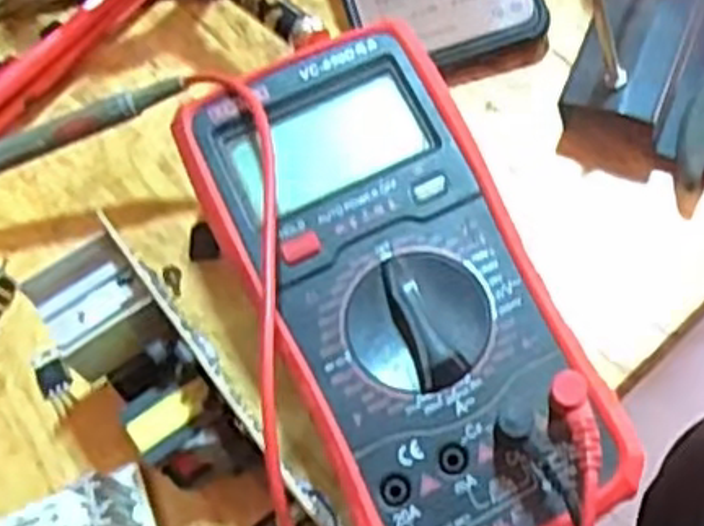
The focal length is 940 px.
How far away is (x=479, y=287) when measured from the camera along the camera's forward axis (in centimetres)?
29.8

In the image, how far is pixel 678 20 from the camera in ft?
1.13

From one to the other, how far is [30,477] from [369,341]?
0.433ft

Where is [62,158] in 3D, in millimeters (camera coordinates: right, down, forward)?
(-113, -42, 398)

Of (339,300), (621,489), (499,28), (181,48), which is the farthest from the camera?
(181,48)

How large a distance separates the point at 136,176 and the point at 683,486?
0.31 m

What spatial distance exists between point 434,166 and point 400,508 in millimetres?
109

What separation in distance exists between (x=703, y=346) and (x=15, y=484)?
26.05 inches

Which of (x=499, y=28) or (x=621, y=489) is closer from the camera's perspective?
(x=621, y=489)

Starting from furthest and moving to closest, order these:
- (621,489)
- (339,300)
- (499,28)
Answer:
(499,28)
(339,300)
(621,489)

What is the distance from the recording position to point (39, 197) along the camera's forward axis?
0.39m

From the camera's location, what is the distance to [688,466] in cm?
48.6

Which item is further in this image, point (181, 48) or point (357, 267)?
point (181, 48)

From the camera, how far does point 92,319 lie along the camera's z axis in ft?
1.02

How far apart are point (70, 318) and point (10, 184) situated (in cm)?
10.9

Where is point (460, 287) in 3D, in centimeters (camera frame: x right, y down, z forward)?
(3.5, 0.8, 29.8)

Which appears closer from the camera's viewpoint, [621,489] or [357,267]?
[621,489]

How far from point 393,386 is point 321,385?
0.071 feet

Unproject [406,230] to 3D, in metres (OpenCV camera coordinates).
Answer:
(0.018, -0.011, 0.307)

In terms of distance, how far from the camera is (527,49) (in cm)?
37.7

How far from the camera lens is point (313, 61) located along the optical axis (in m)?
0.33

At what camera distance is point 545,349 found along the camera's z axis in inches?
11.38

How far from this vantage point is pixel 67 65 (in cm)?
41.1
